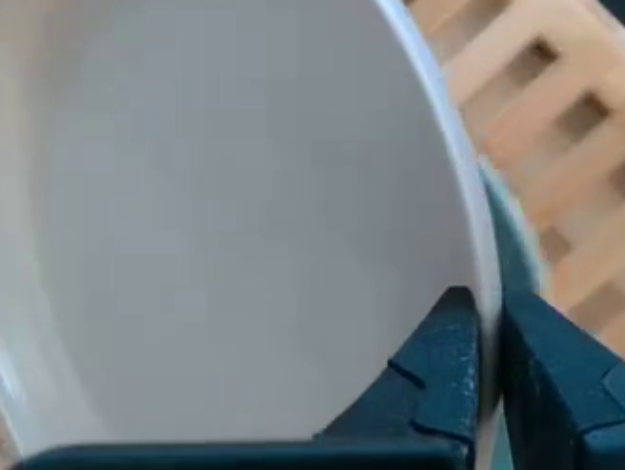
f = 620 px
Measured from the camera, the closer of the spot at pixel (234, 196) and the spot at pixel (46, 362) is the spot at pixel (234, 196).
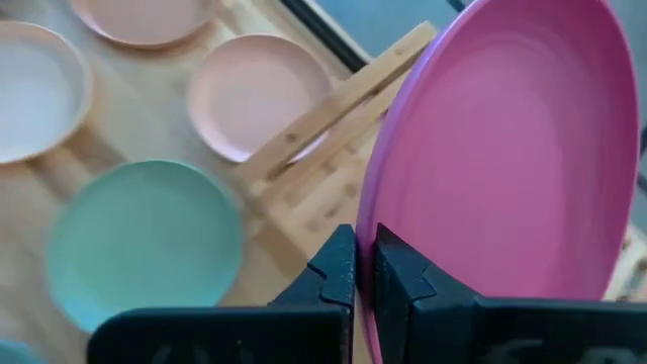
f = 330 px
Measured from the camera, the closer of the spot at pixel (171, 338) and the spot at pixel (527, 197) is the spot at pixel (171, 338).
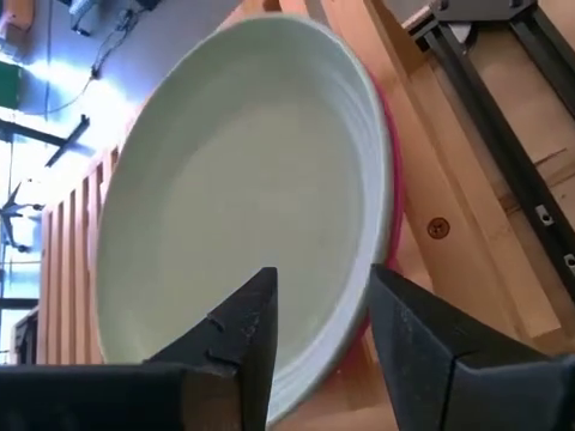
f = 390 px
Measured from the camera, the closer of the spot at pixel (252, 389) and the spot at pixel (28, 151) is the spot at pixel (252, 389).
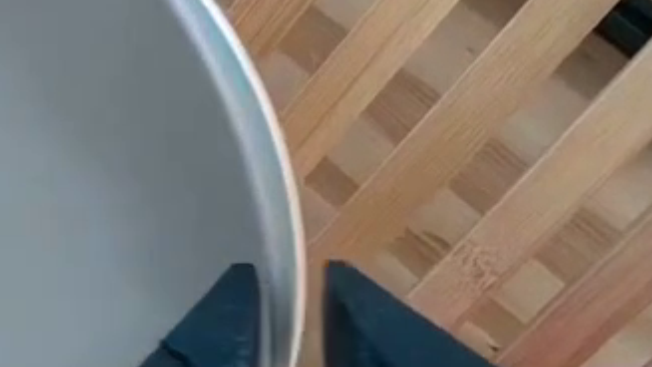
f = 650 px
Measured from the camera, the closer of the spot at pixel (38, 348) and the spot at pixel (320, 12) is the spot at pixel (38, 348).
